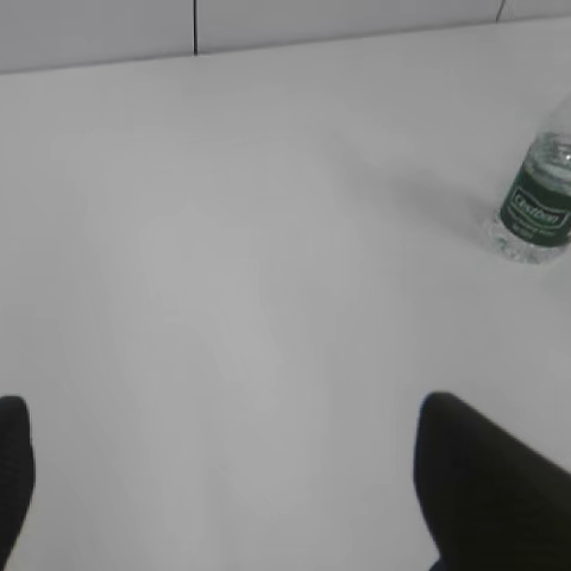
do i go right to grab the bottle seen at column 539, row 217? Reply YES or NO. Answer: YES
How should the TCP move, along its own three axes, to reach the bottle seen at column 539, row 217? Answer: right 9.8 inches / down 2.0 inches / forward 13.4 inches
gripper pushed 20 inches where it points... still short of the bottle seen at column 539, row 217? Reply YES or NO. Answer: NO
